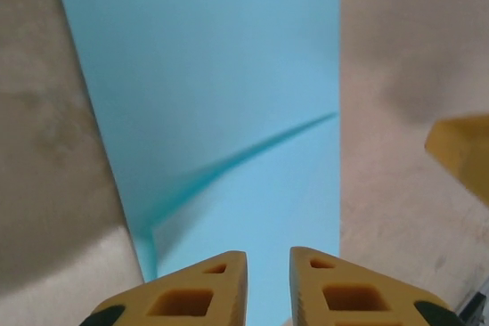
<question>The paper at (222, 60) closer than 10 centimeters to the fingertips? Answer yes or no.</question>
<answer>yes</answer>
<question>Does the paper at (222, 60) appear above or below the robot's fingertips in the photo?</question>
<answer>above</answer>
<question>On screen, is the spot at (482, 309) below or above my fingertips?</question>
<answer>below</answer>
